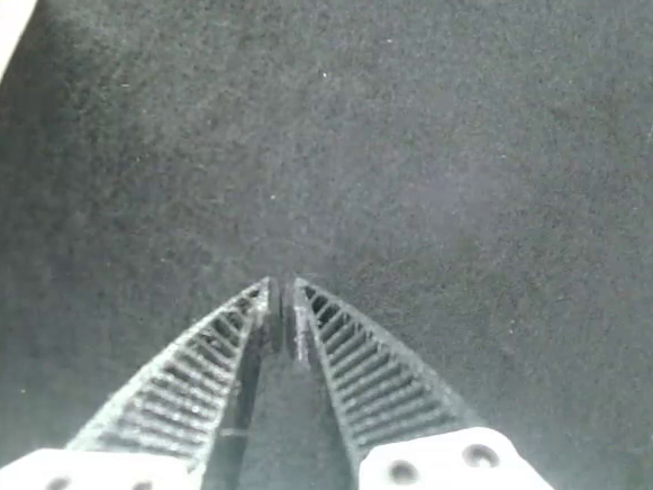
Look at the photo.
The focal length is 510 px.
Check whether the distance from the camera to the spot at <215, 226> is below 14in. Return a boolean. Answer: true
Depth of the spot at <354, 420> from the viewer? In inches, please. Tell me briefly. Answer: The depth of the spot at <354, 420> is 3.5in.
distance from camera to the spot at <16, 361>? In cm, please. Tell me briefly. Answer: In camera coordinates, the spot at <16, 361> has a depth of 14.8cm.
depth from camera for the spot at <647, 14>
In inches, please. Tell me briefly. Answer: The spot at <647, 14> appears at a camera distance of 7.2in.
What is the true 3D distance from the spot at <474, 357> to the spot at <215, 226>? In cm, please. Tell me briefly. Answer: distance from the spot at <474, 357> to the spot at <215, 226> is roughly 9.6cm
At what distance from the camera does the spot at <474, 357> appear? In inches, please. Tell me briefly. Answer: From the lens, the spot at <474, 357> is about 6.8in away.
